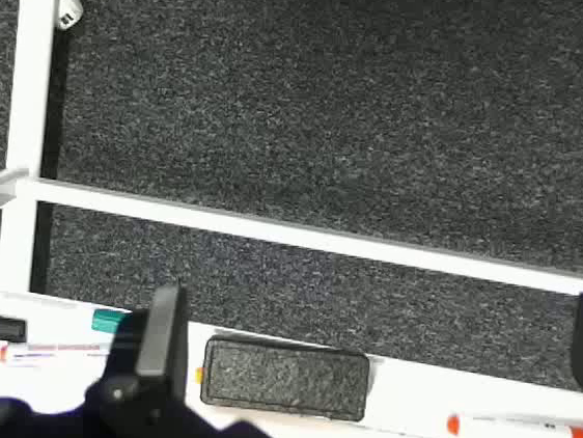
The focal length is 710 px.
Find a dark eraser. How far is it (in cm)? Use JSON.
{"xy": [265, 375], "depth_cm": 53.8}
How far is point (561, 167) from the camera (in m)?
1.295
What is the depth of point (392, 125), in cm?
129.5
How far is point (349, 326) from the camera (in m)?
1.399
